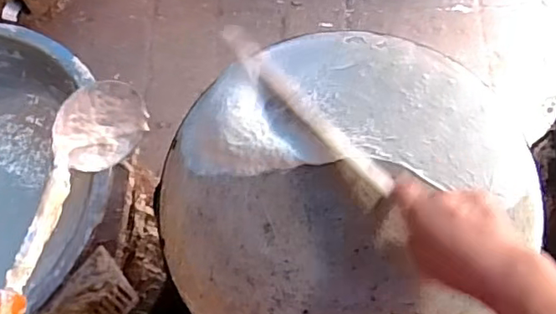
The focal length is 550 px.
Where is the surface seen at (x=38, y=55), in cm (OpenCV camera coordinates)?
(-36.8, -15.8, 86.8)

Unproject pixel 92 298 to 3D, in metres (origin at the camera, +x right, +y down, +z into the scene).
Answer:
(-0.274, 0.209, 0.863)

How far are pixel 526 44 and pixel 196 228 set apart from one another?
1.279 metres

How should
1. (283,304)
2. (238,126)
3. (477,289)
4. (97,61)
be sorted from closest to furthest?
(477,289) < (283,304) < (238,126) < (97,61)

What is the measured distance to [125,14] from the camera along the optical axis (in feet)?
5.655

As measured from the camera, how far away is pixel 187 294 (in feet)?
1.762

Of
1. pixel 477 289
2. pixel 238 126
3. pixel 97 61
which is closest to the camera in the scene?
pixel 477 289

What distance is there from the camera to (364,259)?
520mm

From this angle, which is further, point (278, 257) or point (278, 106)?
point (278, 106)

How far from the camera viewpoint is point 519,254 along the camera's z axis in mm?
396

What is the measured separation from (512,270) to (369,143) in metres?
0.207

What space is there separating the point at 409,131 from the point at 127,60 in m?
1.264

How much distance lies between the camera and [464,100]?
58.4 cm

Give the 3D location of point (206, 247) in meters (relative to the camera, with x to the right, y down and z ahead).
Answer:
(-0.069, 0.087, 0.551)

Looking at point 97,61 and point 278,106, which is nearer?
point 278,106

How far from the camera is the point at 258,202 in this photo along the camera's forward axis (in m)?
0.550

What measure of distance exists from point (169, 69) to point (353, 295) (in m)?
1.280

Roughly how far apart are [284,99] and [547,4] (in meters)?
1.332

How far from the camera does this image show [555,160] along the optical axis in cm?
58.5

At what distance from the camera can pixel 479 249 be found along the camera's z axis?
410 millimetres

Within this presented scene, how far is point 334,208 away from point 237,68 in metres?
0.188

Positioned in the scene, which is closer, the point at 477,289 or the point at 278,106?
the point at 477,289

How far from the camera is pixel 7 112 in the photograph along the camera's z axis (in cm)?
93.9
